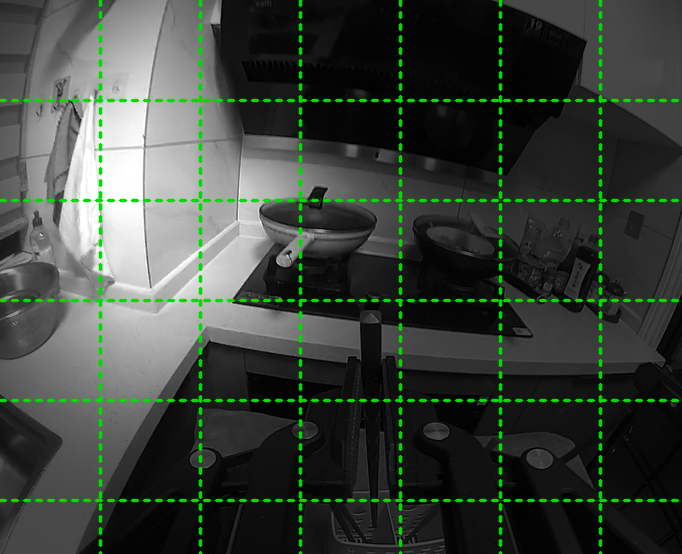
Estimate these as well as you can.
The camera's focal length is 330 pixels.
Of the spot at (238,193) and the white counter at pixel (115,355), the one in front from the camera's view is the white counter at pixel (115,355).
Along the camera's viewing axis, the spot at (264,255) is 104.7 cm out.
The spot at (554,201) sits 107.3 cm from the camera.
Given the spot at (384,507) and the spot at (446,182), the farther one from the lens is the spot at (446,182).
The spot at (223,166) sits 96.2 cm from the camera.
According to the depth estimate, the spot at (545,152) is 100.4 cm from the camera.
